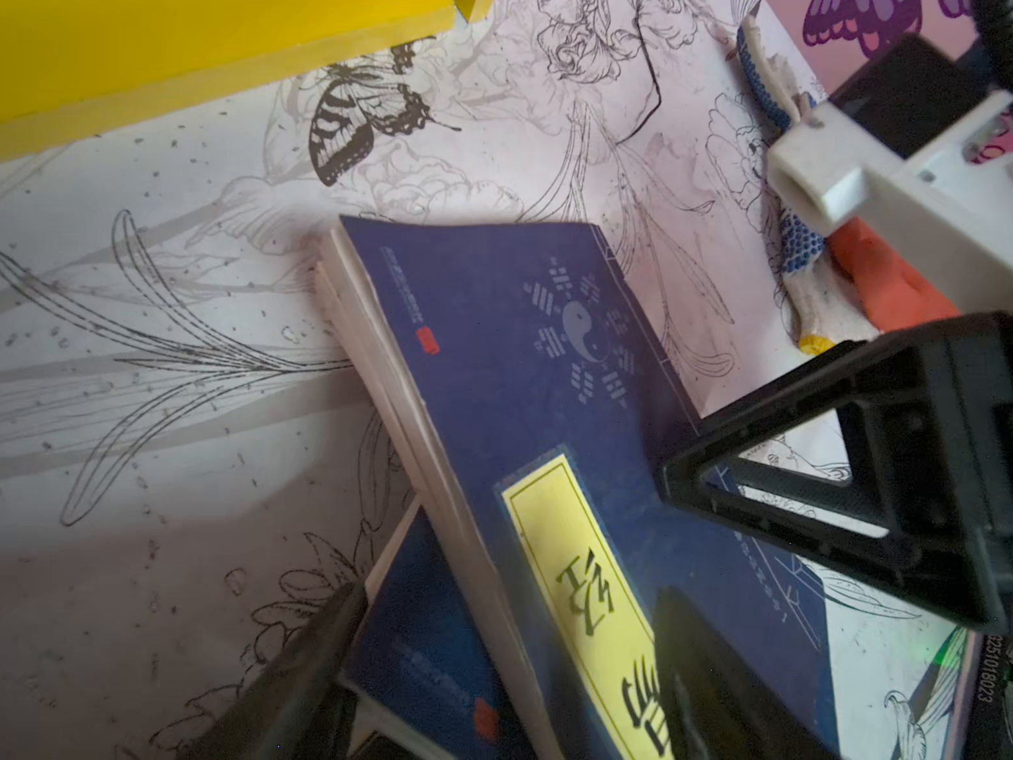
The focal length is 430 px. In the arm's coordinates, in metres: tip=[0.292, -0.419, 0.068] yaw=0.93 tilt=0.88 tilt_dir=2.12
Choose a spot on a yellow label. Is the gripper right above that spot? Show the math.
Yellow label: at (600, 621)
Where the gripper would land: (492, 608)
Offset right in the picture ≈ 0.033 m
Offset up in the picture ≈ -0.007 m
Picture right, in the arm's axes = (cos(yaw), sin(yaw)) = (cos(0.93), sin(0.93)) = (0.598, 0.802)
Picture up, in the arm's axes = (-sin(yaw), cos(yaw)) = (-0.802, 0.598)
Move = offset right · picture right + offset up · picture up = 0.033 · (0.598, 0.802) + (-0.007) · (-0.802, 0.598) = (0.025, 0.022) m
Target = tip + move = (0.292, -0.419) + (0.025, 0.022) = (0.317, -0.397) m
Length of the move = √(0.025² + 0.022²) = 0.033 m
Lined up (within 0.02 m)? 0.033 ≥ 0.02, so no
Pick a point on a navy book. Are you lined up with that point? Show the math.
Navy book: at (553, 395)
Where the gripper would land: (492, 608)
Offset right in the picture ≈ 0.026 m
Offset up in the picture ≈ 0.053 m
Picture right, in the arm's axes = (cos(yaw), sin(yaw)) = (cos(0.93), sin(0.93)) = (0.598, 0.802)
Picture up, in the arm's axes = (-sin(yaw), cos(yaw)) = (-0.802, 0.598)
Move = offset right · picture right + offset up · picture up = 0.026 · (0.598, 0.802) + 0.053 · (-0.802, 0.598) = (-0.027, 0.053) m
Target = tip + move = (0.292, -0.419) + (-0.027, 0.053) = (0.265, -0.366) m
Length of the move = √((-0.027)² + 0.053²) = 0.059 m
Lined up (within 0.02 m)? 0.059 ≥ 0.02, so no
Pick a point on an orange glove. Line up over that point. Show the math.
Orange glove: at (902, 301)
Where the gripper would land: (492, 608)
Offset right in the picture ≈ 0.273 m
Offset up in the picture ≈ 0.134 m
Picture right, in the arm's axes = (cos(yaw), sin(yaw)) = (cos(0.93), sin(0.93)) = (0.598, 0.802)
Picture up, in the arm's axes = (-sin(yaw), cos(yaw)) = (-0.802, 0.598)
Move = offset right · picture right + offset up · picture up = 0.273 · (0.598, 0.802) + 0.134 · (-0.802, 0.598) = (0.056, 0.299) m
Target = tip + move = (0.292, -0.419) + (0.056, 0.299) = (0.348, -0.120) m
Length of the move = √(0.056² + 0.299²) = 0.304 m
Lined up to begin with (within 0.02 m)? 0.304 ≥ 0.02, so no
